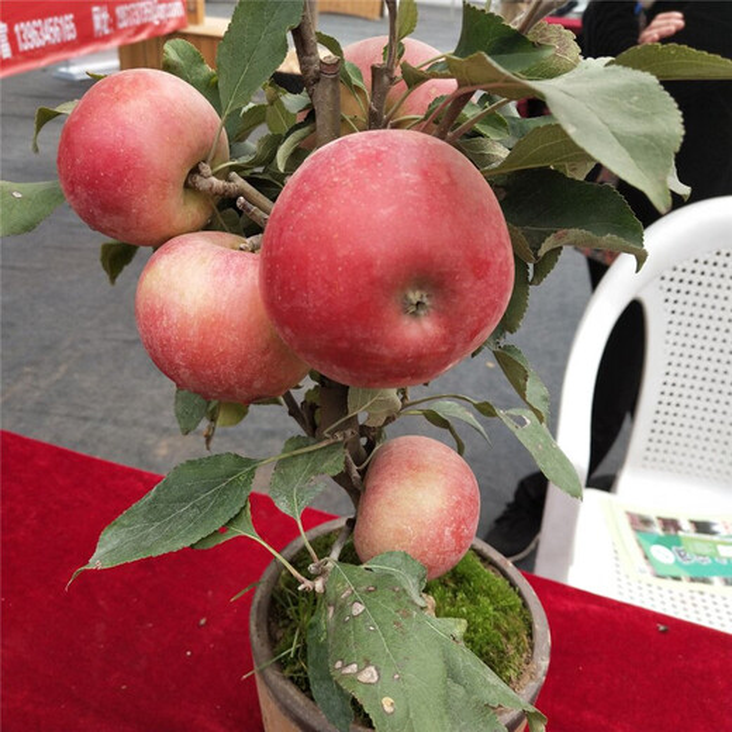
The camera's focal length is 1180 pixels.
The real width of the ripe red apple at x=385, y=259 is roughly 9.1 centimetres.
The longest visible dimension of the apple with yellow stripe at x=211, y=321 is 7.2 centimetres.
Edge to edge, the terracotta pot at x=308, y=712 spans 13.9 centimetres.
